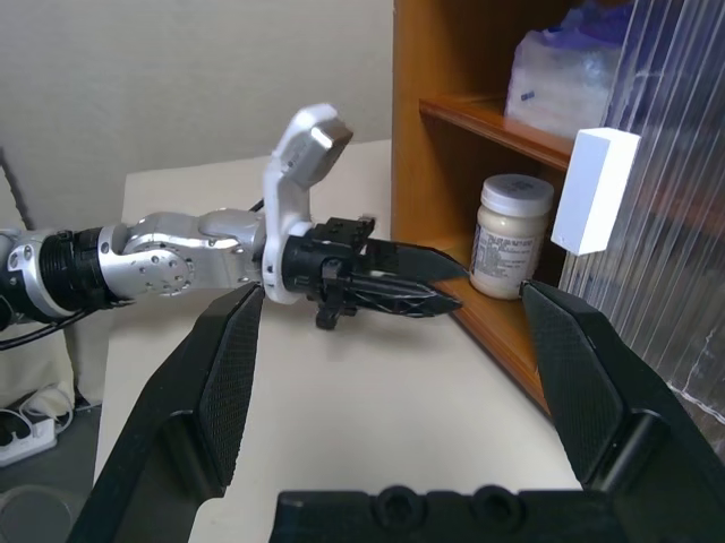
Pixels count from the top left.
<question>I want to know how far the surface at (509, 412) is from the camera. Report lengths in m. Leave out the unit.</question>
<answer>0.305</answer>
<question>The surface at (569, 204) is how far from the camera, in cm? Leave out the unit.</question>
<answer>21.5</answer>
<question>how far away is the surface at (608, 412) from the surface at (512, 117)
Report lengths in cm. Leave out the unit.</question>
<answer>26.9</answer>
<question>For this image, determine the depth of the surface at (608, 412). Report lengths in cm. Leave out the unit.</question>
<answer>7.1</answer>
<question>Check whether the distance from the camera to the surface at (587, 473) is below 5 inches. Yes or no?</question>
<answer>Yes</answer>
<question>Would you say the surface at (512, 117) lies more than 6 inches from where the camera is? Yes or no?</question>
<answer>Yes</answer>
